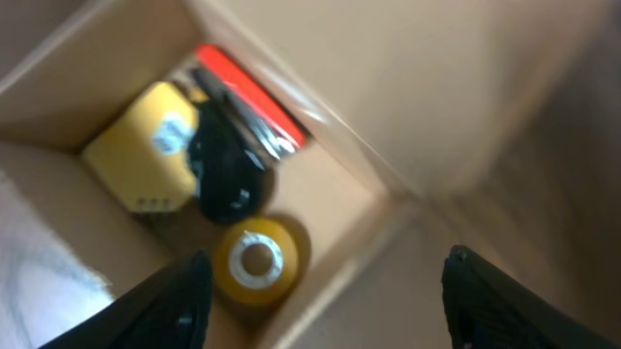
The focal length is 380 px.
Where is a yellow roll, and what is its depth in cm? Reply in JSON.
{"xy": [256, 290], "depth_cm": 25.4}
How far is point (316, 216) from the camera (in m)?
0.274
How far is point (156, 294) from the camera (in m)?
0.070
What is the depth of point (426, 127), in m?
0.187
